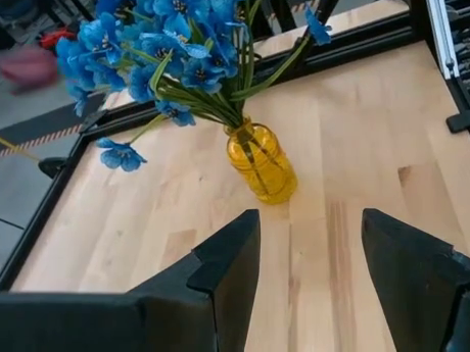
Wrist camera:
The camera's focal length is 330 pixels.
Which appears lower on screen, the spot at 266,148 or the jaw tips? The jaw tips.
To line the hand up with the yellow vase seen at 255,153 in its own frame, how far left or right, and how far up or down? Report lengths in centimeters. Left 4.0 cm, then down 5.6 cm.
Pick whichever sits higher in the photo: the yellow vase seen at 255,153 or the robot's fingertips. The yellow vase seen at 255,153.
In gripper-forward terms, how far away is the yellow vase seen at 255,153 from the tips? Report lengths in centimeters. 27.1 cm.
